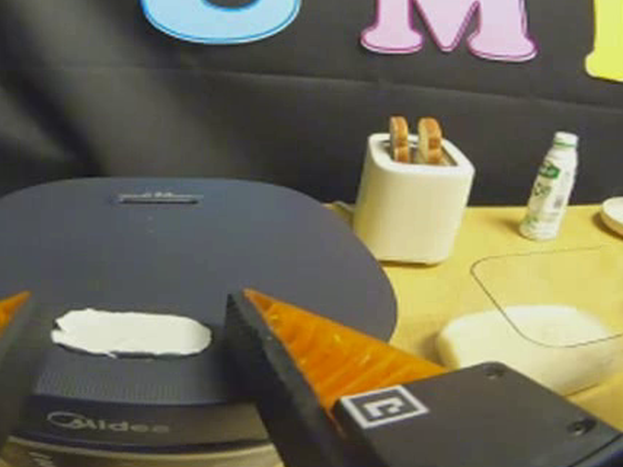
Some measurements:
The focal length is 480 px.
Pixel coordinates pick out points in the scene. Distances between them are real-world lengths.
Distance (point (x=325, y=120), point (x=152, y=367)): 757 mm
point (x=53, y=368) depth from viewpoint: 133 mm
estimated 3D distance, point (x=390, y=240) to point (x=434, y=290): 97 mm
